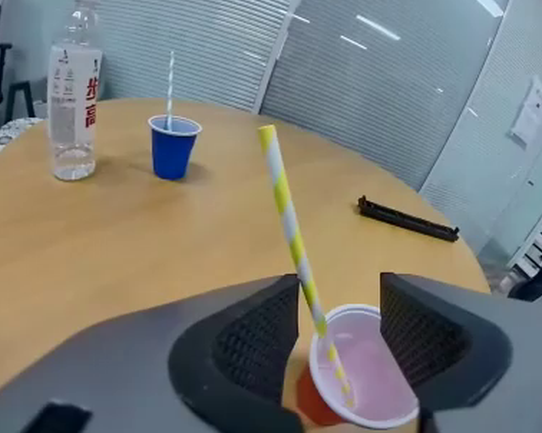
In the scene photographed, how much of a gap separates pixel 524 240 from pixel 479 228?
100.8cm

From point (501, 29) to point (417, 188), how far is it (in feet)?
3.774

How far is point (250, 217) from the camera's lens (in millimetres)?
313

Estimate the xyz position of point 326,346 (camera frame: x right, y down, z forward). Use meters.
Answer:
(0.027, 0.074, 0.116)

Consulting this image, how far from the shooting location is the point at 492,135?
2.760ft

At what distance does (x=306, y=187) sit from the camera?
1.423 feet

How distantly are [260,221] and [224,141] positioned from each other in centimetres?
28.8

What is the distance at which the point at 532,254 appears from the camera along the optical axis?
4.332 ft

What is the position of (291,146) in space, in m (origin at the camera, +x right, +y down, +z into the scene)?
(0.056, -0.206, 0.627)

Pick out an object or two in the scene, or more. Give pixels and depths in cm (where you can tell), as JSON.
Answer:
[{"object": "blue cup", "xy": [172, 148], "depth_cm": 29.3}, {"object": "yellow-striped straw", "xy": [286, 215]}, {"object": "red cup", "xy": [363, 387]}, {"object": "water bottle", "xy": [72, 108]}, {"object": "black bar", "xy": [406, 221], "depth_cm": 38.6}]

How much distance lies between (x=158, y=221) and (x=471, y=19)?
1.510 meters

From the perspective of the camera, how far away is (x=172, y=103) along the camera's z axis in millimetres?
644

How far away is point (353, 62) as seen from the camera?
77.3 centimetres

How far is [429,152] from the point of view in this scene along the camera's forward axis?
0.979 m

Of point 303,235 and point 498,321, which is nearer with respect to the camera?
point 498,321

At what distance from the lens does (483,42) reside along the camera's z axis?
539 millimetres

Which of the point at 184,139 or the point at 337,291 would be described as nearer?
the point at 337,291

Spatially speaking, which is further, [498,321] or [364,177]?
[364,177]
